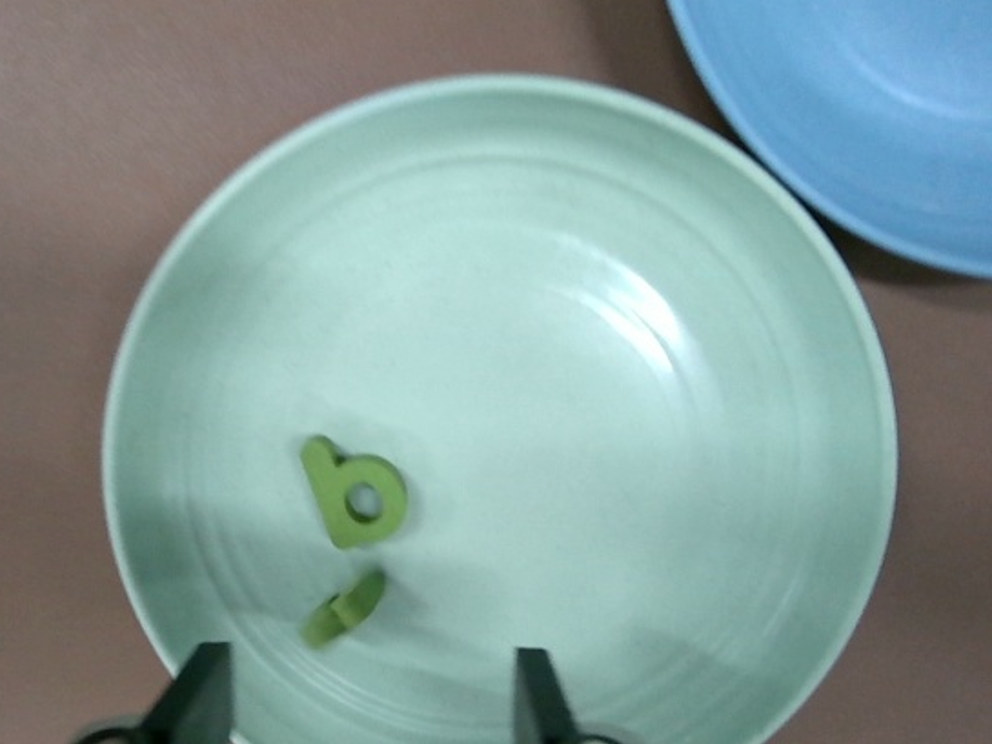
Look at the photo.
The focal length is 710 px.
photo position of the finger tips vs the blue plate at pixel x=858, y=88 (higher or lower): Lower.
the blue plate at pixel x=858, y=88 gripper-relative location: 4.8 inches right, then 5.8 inches up, then 0.9 inches forward.
